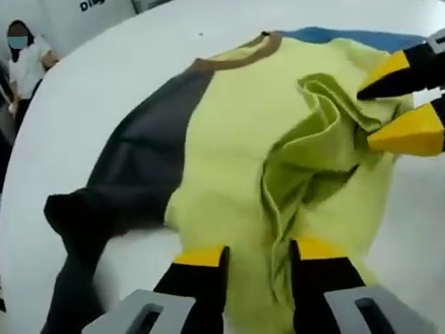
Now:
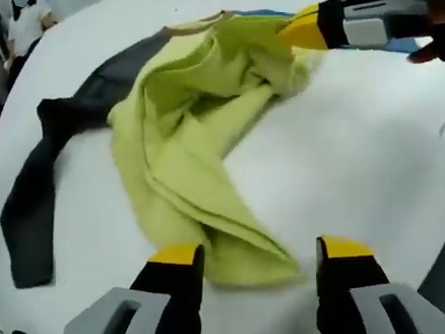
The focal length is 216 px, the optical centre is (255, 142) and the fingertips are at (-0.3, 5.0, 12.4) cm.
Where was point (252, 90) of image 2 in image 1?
[367, 154]
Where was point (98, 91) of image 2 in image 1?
[127, 163]
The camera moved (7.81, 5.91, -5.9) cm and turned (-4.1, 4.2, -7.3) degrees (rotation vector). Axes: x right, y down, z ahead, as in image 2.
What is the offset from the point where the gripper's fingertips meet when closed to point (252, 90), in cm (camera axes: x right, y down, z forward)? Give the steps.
In image 1: (367, 154)
Lens distortion: too large to triangulate
Depth ≈ 21.3 cm
Right of the camera = (x − centre x) × depth / focal length = (252 − 255) × 21.3 / 216 = -0.3 cm
Down from the camera = (y − centre y) × depth / focal length = (90 − 142) × 21.3 / 216 = -5.1 cm
From the fingertips = (right, down, depth) − fingertips = (-0.3, -5.1, 21.3) − (-0.3, 5.0, 12.4) = (0.0, -10.1, 8.9) cm
Between the fingers? no
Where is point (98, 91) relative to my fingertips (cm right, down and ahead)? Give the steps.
In image 1: (127, 163)
Lens distortion: too large to triangulate
Depth ≈ 22.0 cm
Right of the camera ≈ -20.4 cm
Down from the camera ≈ -6.6 cm
From the fingertips = (right, down, depth) − fingertips = (-20.4, -6.6, 22.0) − (-0.3, 5.0, 12.4) = (-20.1, -11.6, 9.6) cm
Between the fingers? no
